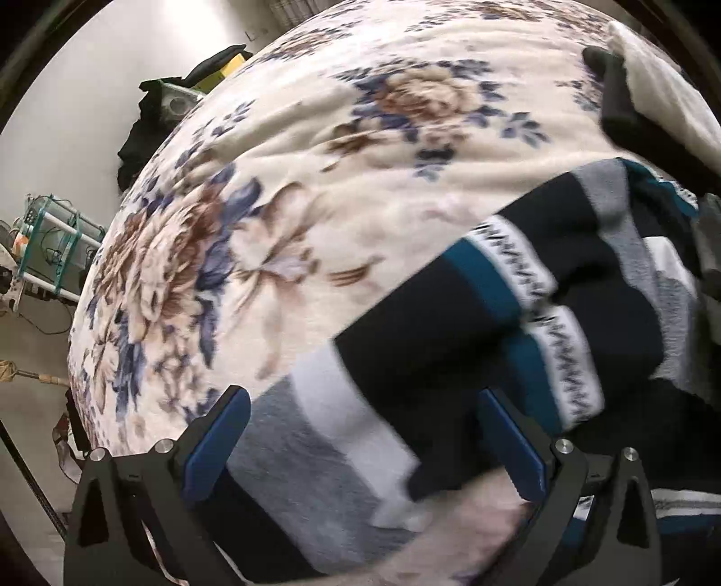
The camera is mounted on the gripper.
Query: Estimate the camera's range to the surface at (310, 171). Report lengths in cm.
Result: 20.1 centimeters
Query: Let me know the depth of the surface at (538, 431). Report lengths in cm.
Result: 7.3 centimeters
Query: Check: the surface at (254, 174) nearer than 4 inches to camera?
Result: nope
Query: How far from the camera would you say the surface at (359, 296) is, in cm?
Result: 16.0 centimeters
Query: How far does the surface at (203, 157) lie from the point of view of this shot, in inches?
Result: 10.2 inches
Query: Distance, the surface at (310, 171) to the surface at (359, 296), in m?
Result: 0.118 meters
